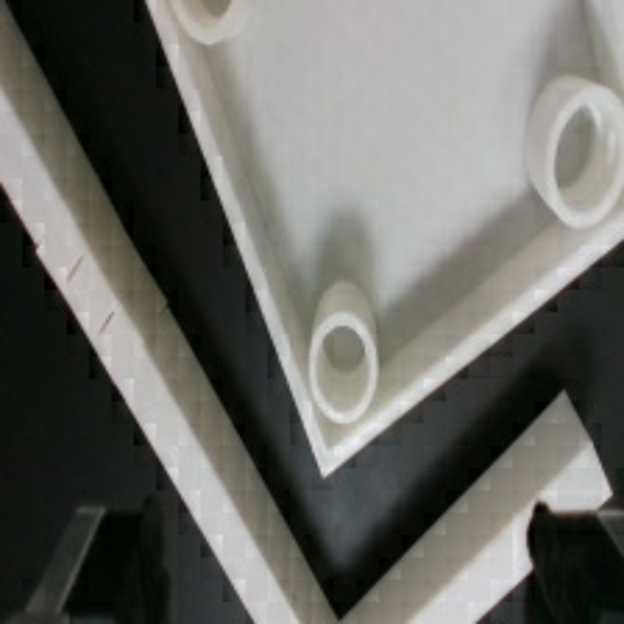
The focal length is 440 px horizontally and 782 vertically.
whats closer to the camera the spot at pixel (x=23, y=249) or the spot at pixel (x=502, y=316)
The spot at pixel (x=502, y=316).
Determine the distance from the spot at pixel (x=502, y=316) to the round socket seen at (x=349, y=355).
8 cm.
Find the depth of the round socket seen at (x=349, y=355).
23 cm.
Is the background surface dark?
Yes, it's dark.
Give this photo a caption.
A white rimmed panel with hollow round posts beside an angled white piece.
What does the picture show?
White angular parts lie on a dark surface, one a flat panel with a raised rim and hollow round posts, with dark gripper fingers at the bottom edge.
